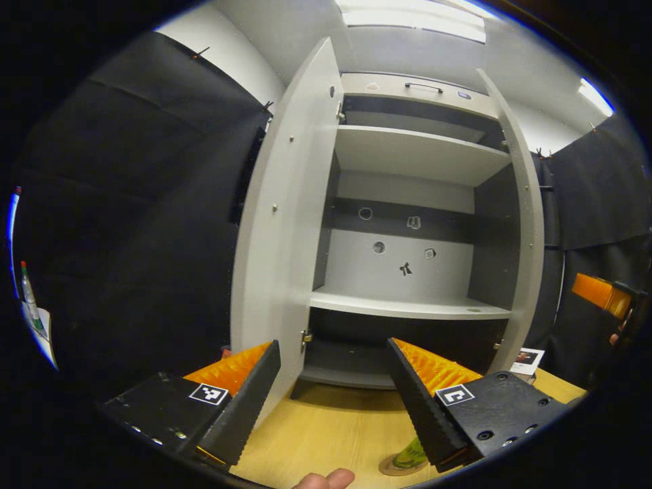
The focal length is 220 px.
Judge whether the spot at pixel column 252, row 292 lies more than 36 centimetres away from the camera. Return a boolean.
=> False
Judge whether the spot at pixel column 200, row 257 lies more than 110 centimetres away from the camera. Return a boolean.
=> False
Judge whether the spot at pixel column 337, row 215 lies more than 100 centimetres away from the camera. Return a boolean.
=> False
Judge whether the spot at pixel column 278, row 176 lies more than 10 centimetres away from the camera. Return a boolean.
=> True
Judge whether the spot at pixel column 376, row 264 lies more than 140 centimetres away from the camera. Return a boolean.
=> False
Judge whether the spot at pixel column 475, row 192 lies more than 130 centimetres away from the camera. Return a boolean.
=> False
